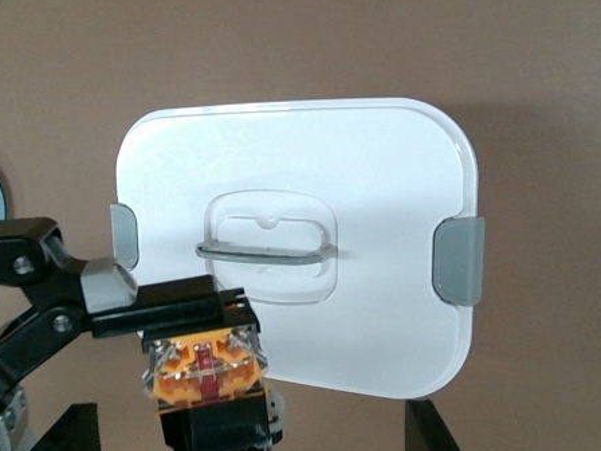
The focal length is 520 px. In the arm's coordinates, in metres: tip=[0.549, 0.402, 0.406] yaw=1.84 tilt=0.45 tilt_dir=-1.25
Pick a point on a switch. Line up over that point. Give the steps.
Switch: pixel (205, 371)
Going straight down, the gripper lands at: (415, 256)
Gap right in the image ≈ -0.060 m
Gap up in the image ≈ -0.022 m
Image right, in the arm's axes = (cos(yaw), sin(yaw)) = (cos(1.84), sin(1.84)) = (-0.266, 0.964)
Image up, in the arm's axes = (-sin(yaw), cos(yaw)) = (-0.964, -0.266)
Move = gap right · image right + gap up · image up = -0.060 · (-0.266, 0.964) + (-0.022) · (-0.964, -0.266) = (0.037, -0.052) m
Target = tip + move = (0.549, 0.402) + (0.037, -0.052) = (0.586, 0.350) m
Distance to move = √(0.037² + (-0.052)²) = 0.064 m
Already lined up (within 0.02 m)? 0.064 ≥ 0.02, so no
